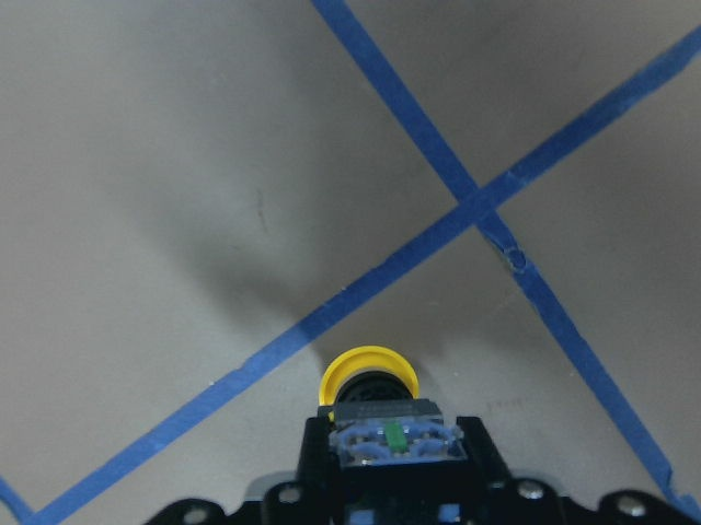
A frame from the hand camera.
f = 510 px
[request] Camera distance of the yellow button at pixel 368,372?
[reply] I'd estimate 19.2 cm.
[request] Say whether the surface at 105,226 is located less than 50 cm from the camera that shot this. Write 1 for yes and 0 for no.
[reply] 1
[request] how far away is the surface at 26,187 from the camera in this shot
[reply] 20.2 cm, roughly.
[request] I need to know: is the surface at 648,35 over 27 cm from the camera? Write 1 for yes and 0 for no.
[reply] 0
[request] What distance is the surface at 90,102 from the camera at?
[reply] Somewhere near 19.7 cm.
